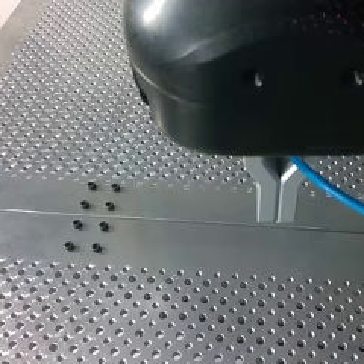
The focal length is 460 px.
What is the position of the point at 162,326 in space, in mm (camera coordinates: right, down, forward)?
(-19, 145, 463)

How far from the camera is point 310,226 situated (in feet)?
1.73

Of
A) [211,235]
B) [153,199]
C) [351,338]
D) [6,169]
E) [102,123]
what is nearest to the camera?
[351,338]

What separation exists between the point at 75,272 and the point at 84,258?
0.060 feet

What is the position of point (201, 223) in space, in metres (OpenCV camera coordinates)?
(0.022, 0.049, 0.544)

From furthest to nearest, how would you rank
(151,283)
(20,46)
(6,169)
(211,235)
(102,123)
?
1. (20,46)
2. (102,123)
3. (6,169)
4. (211,235)
5. (151,283)

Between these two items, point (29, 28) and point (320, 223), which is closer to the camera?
point (320, 223)

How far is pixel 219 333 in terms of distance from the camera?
1.492ft

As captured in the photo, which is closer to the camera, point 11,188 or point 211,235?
point 211,235

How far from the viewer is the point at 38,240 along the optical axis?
0.55 meters

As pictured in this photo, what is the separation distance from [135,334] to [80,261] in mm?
110

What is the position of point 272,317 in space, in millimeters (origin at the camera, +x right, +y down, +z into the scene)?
(91, 138, 459)

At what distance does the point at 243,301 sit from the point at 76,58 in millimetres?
508

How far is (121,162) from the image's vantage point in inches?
24.47

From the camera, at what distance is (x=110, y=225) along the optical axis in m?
0.55

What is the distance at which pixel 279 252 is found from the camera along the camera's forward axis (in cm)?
50.8

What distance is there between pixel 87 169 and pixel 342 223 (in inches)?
12.98

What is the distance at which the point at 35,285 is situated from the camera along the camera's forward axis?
50.9 cm

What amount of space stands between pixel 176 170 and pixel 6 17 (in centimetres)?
59.8

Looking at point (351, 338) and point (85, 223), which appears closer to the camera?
point (351, 338)

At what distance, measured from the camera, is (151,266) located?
1.678 feet

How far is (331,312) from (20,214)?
37.5cm

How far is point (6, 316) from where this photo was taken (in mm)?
489
